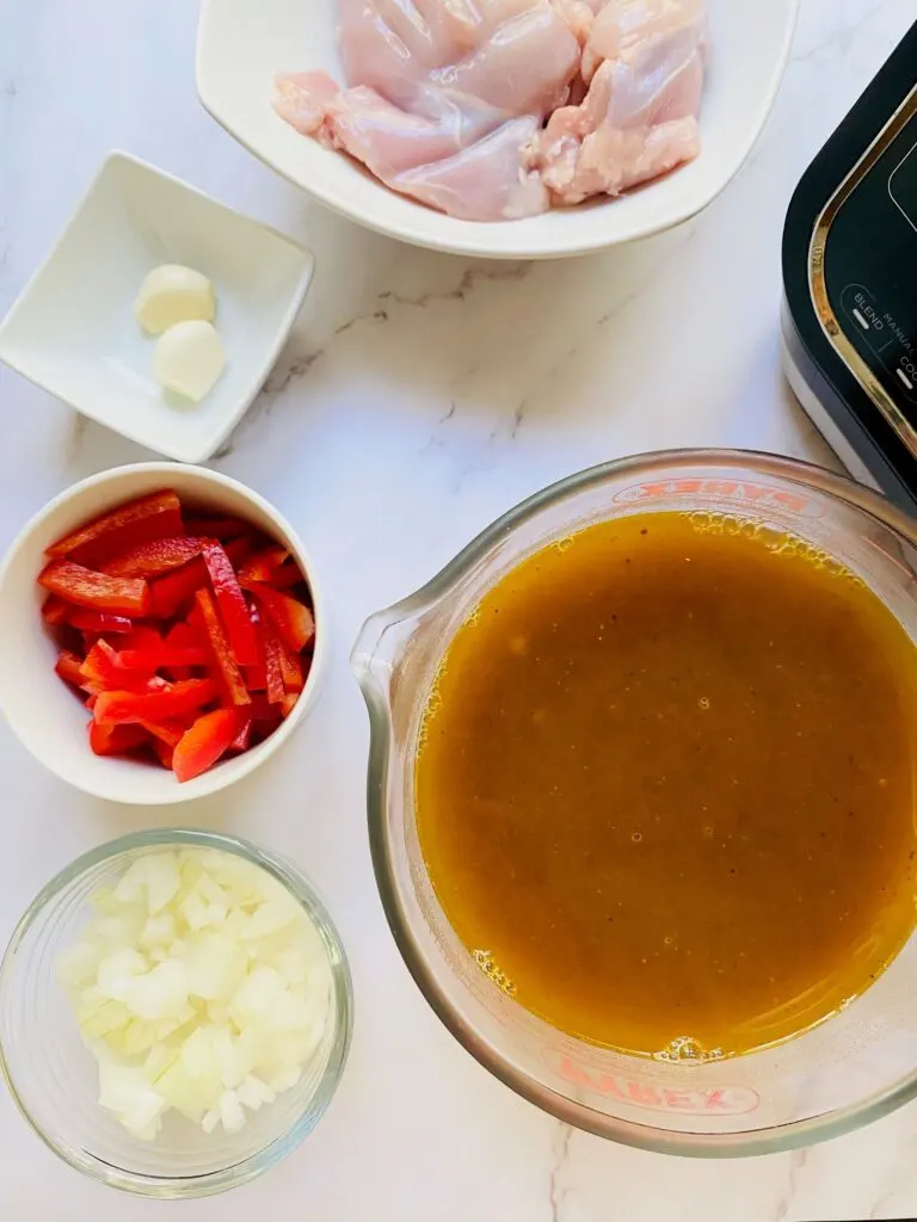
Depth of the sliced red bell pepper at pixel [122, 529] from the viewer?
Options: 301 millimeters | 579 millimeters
579 millimeters

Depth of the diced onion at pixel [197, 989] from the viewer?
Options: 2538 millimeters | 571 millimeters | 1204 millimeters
571 millimeters

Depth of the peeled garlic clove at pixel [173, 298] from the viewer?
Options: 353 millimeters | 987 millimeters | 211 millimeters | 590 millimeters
590 millimeters

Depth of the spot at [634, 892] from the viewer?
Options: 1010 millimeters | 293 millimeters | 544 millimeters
544 millimeters

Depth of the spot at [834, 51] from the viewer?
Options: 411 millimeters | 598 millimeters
598 millimeters

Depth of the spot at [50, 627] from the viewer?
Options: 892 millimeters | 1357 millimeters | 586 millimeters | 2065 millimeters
586 millimeters

